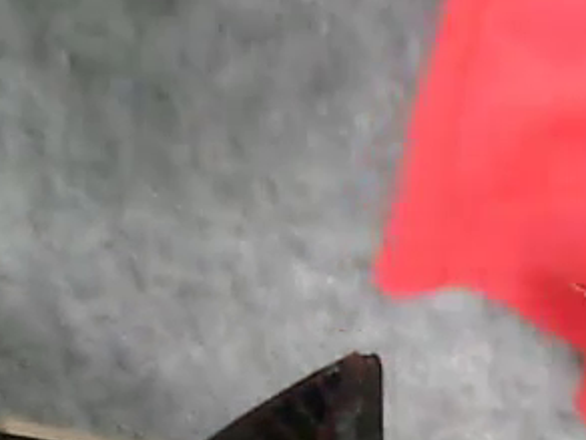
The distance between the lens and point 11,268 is 18.5cm.
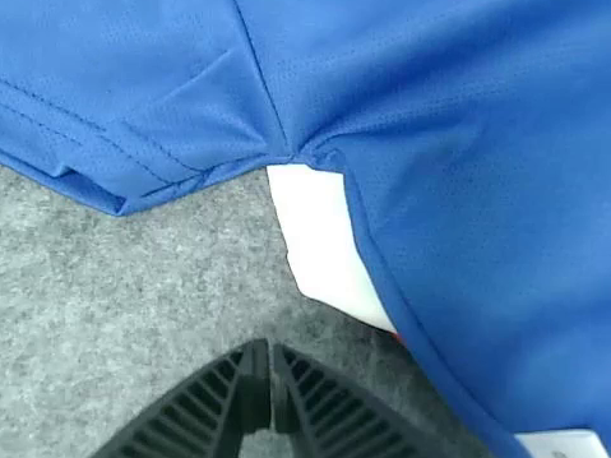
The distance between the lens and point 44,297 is 15.2cm.
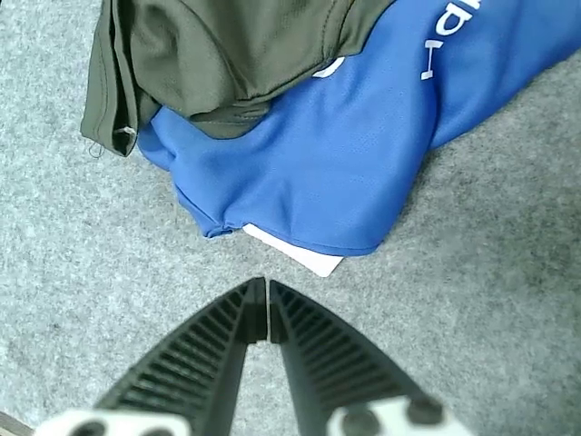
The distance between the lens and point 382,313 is 24.1cm.
